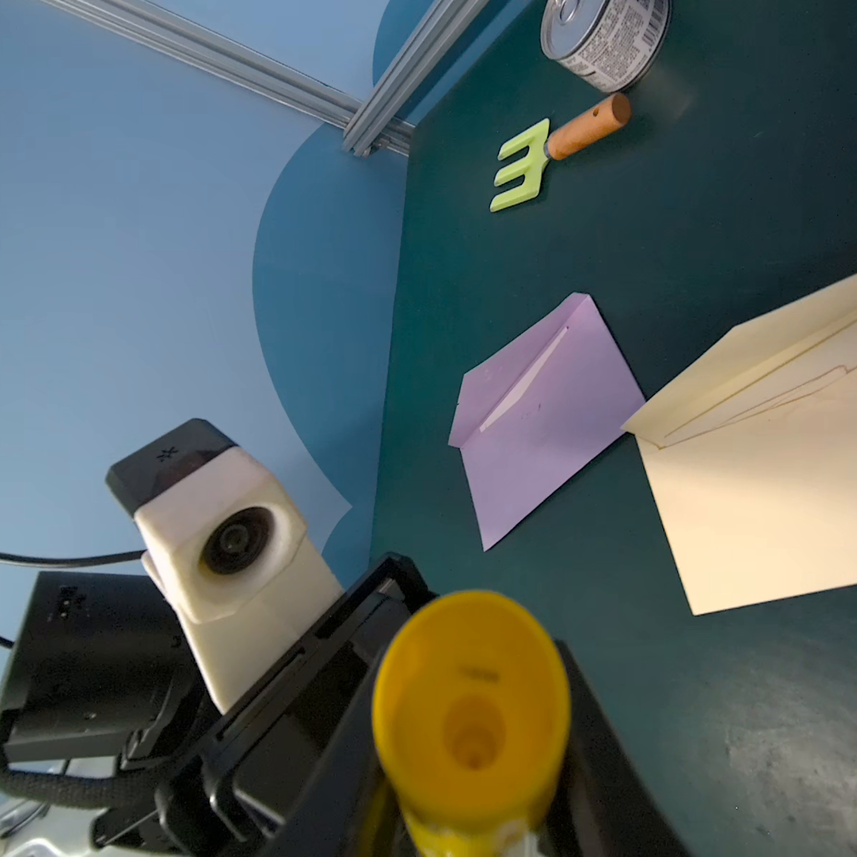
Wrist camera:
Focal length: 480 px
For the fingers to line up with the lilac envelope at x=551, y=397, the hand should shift 7.2 cm to the right.
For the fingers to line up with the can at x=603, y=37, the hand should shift 9.6 cm to the right.
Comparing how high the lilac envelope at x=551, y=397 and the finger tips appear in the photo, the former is higher.
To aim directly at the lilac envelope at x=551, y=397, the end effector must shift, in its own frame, down.
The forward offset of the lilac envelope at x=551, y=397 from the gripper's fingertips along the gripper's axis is 31.2 cm.
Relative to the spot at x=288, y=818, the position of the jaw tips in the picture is higher.
